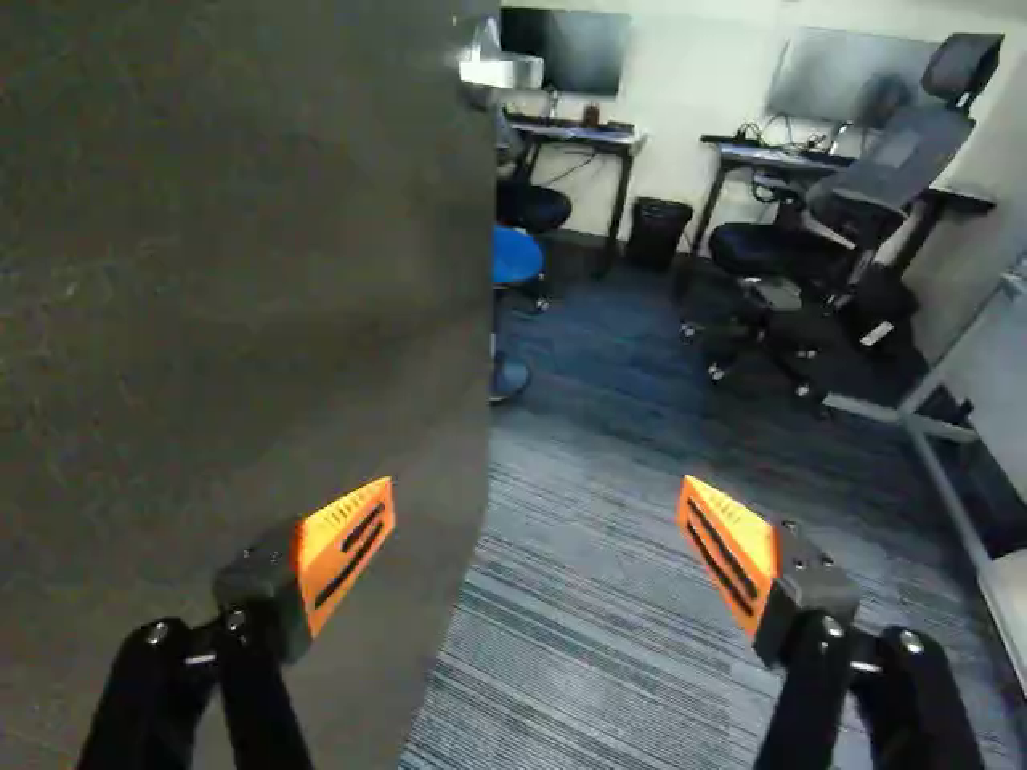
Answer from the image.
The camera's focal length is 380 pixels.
### how wide would u say the black bin is
A) 0.5 m B) 0.3 m
B

### For this image, determine the depth of the black bin.
A) 13.4 m B) 7.6 m C) 4.4 m D) 2.5 m
D

### Checking: how far is the office chair from my camera right now?
A) 0.7 m B) 1.4 m C) 0.4 m D) 0.2 m
B

### Estimate the camera's range to the grey metal-framed stand.
A) 1.2 m B) 0.6 m C) 0.1 m D) 0.3 m
A

